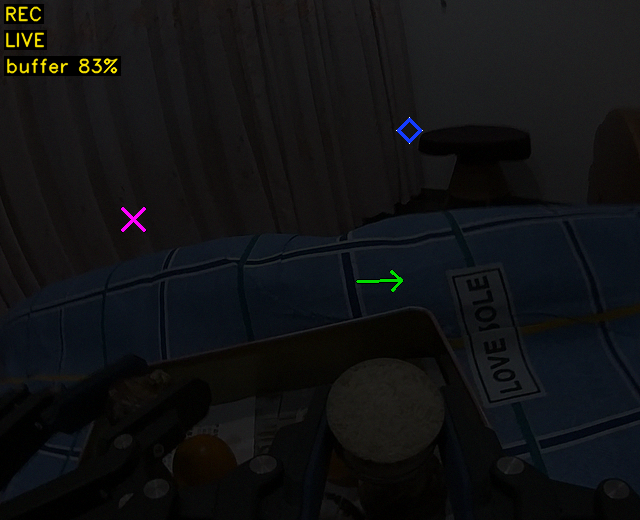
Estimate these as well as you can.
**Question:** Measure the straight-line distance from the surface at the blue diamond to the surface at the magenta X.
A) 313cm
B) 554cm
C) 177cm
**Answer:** C

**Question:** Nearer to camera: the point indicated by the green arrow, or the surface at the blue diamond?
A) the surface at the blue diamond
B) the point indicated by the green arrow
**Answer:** B

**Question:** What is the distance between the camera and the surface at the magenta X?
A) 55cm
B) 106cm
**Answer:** B

